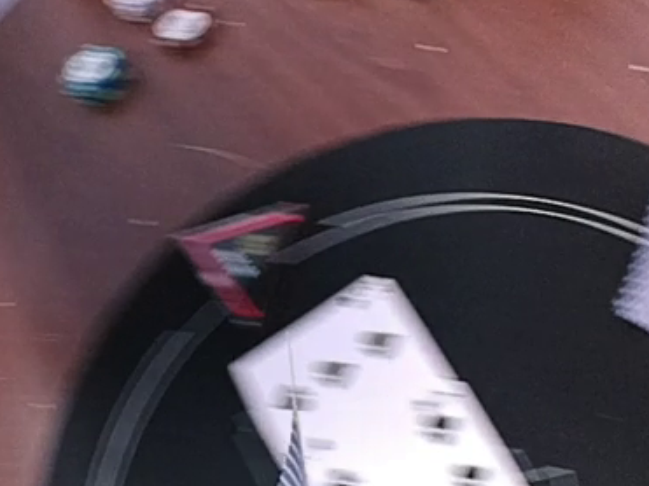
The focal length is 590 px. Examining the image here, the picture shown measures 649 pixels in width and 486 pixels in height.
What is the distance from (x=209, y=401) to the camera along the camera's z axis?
0.964 ft

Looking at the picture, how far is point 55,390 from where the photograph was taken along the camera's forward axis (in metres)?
0.331

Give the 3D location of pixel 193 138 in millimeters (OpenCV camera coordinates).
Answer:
(-82, -66, 364)

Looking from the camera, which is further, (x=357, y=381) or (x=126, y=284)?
(x=126, y=284)

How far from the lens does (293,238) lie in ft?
1.025

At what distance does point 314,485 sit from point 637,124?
244 millimetres

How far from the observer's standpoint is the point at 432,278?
0.281 m

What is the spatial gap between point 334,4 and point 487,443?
0.282 meters

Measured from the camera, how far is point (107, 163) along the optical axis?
1.254 feet

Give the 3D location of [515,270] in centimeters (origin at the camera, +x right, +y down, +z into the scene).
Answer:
(8.9, 1.2, 27.0)

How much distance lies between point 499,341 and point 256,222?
144 mm

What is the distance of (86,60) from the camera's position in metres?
0.401

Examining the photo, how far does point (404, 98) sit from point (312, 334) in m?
0.141

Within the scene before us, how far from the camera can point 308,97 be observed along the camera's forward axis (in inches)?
13.66

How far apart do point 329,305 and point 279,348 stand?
0.110 feet

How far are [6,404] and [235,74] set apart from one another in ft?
0.864

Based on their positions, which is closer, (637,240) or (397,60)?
(637,240)

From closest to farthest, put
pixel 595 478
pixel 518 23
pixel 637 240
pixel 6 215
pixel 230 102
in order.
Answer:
pixel 595 478, pixel 637 240, pixel 518 23, pixel 230 102, pixel 6 215

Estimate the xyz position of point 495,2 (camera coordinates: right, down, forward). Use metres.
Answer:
(0.103, -0.147, 0.332)

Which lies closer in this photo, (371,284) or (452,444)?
(452,444)

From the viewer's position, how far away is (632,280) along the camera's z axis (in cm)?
25.0

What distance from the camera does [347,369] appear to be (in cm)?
27.7

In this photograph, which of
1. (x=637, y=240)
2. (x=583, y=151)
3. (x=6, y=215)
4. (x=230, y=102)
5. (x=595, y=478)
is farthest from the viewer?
(x=6, y=215)
